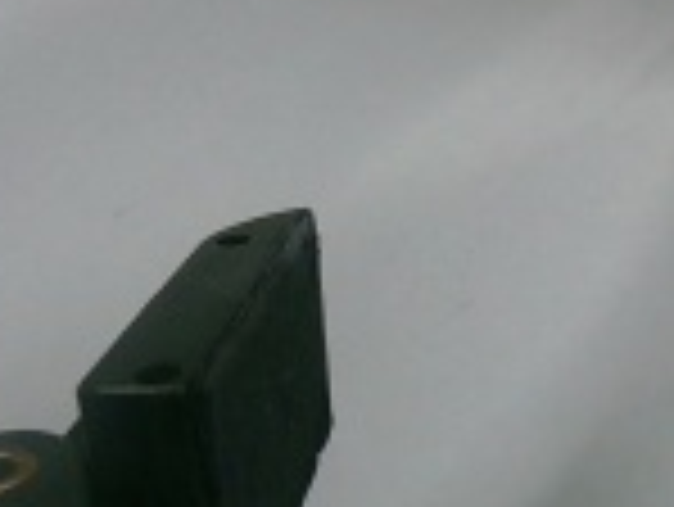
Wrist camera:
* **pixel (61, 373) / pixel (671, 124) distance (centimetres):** 12.6
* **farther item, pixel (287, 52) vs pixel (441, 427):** pixel (287, 52)
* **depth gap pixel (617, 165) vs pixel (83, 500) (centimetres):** 11.8
